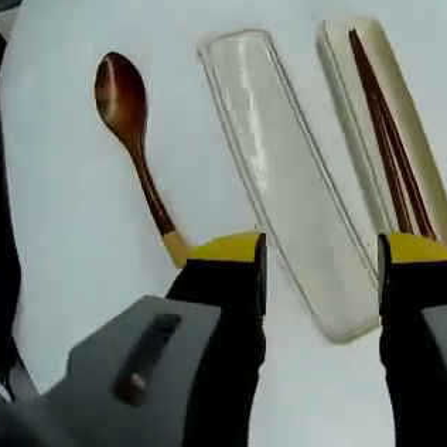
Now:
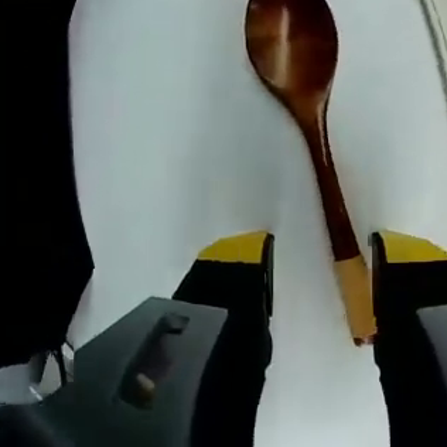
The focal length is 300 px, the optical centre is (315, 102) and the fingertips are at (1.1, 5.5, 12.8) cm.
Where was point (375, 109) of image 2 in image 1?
[174, 137]
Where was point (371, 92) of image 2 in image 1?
[173, 125]
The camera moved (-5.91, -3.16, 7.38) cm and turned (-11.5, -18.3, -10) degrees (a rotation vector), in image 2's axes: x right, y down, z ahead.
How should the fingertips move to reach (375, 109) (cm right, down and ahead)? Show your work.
In image 1: (174, 137)
Lens distortion: too large to triangulate
Estimated depth ≈ 13.3 cm
Right of the camera = (x − centre x) × depth / focal length = (375 − 315) × 13.3 / 300 = 2.7 cm
Down from the camera = (y − centre y) × depth / focal length = (109 − 102) × 13.3 / 300 = 0.3 cm
From the fingertips = (right, down, depth) − fingertips = (2.7, 0.3, 13.3) − (1.1, 5.5, 12.8) = (1.6, -5.2, 0.5) cm
Would closing now pinch that exact spot? no
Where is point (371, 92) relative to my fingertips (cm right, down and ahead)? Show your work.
In image 1: (173, 125)
Lens distortion: too large to triangulate
Estimated depth ≈ 13.4 cm
Right of the camera = (x − centre x) × depth / focal length = (371 − 315) × 13.4 / 300 = 2.5 cm
Down from the camera = (y − centre y) × depth / focal length = (92 − 102) × 13.4 / 300 = -0.4 cm
From the fingertips = (right, down, depth) − fingertips = (2.5, -0.4, 13.4) − (1.1, 5.5, 12.8) = (1.4, -5.9, 0.6) cm
Would closing now pinch that exact spot? no
